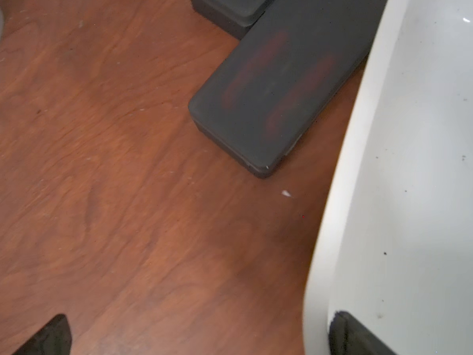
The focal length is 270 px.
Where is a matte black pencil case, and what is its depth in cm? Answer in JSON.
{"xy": [259, 103], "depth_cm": 16.9}
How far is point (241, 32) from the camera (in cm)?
19.7
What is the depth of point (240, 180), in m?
0.182
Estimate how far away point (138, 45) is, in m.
0.227
